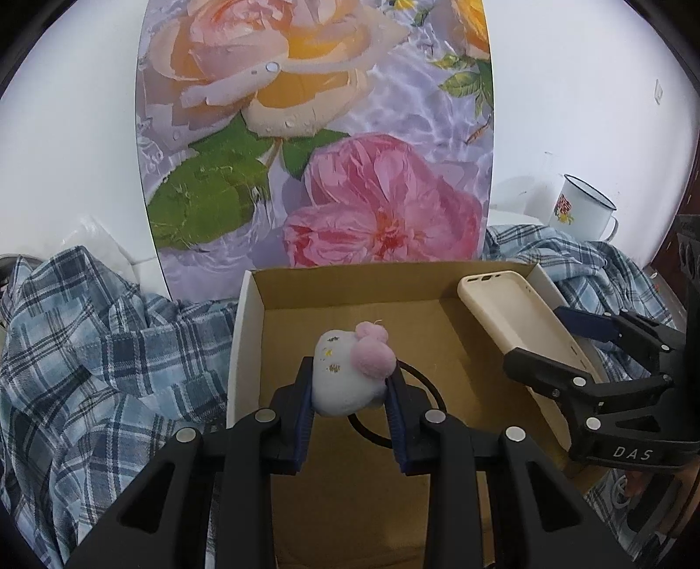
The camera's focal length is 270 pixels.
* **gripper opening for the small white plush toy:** 32 mm
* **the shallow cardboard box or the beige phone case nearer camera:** The shallow cardboard box
